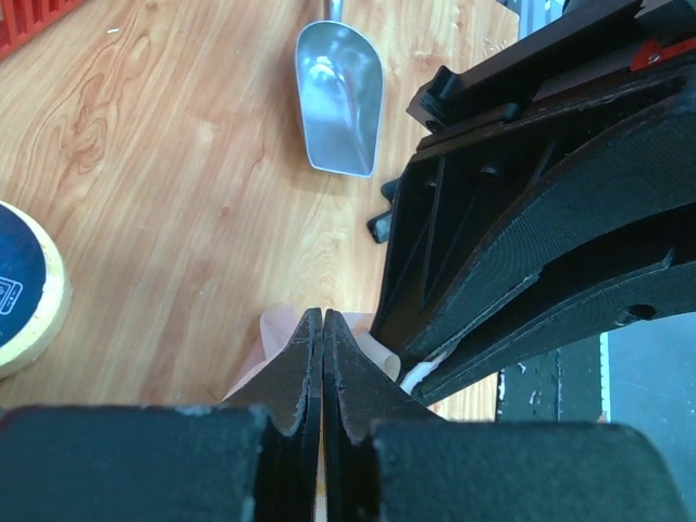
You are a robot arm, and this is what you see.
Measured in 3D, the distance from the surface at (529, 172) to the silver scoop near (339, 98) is 321 mm.
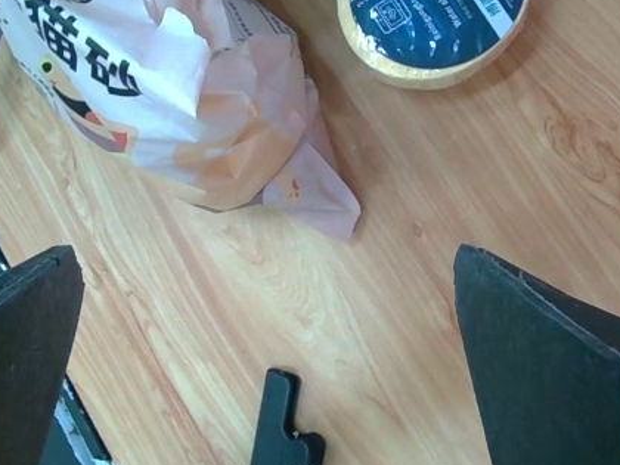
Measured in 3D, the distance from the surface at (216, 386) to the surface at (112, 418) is 82 mm.
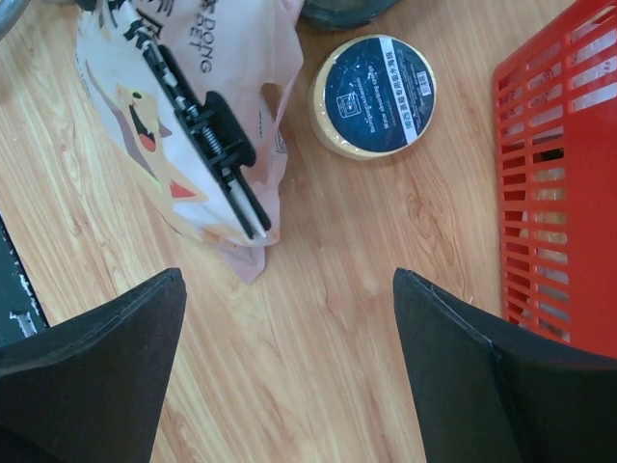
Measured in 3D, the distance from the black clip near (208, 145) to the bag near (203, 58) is 51 mm.
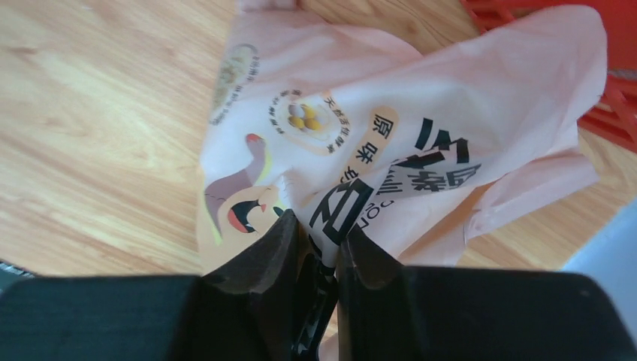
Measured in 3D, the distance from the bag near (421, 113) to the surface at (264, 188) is 84 mm.
